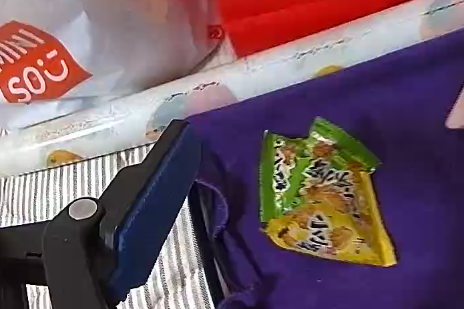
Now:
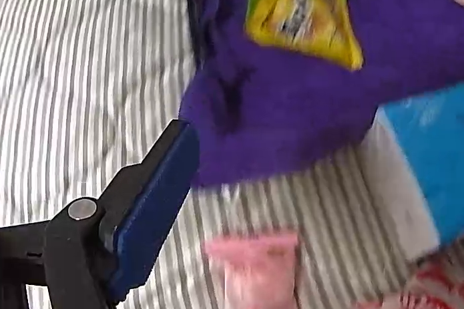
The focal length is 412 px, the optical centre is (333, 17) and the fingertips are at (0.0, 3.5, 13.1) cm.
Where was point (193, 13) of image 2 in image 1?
[203, 219]
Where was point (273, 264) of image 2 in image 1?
out of view
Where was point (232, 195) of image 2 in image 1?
out of view
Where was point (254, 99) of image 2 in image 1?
out of view
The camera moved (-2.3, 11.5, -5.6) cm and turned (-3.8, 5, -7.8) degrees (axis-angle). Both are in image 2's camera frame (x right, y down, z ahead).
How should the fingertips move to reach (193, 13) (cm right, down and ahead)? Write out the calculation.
Match in image 1: (203, 219)
Lens distortion: too large to triangulate
Depth ≈ 29.4 cm
Right of the camera ≈ -10.5 cm
Down from the camera ≈ -0.3 cm
Offset = (right, down, depth) − fingertips = (-10.5, -0.3, 29.4) − (0.0, 3.5, 13.1) = (-10.5, -3.8, 16.3) cm
Between the fingers? no
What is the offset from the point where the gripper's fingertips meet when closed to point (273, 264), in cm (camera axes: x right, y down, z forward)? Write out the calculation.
Match in image 1: out of view, so can't triangulate
Depth ≈ 19.7 cm
Right of the camera ≈ -3.4 cm
Down from the camera ≈ 13.7 cm
Offset = (right, down, depth) − fingertips = (-3.4, 13.7, 19.7) − (0.0, 3.5, 13.1) = (-3.4, 10.2, 6.6) cm
Between the fingers? no
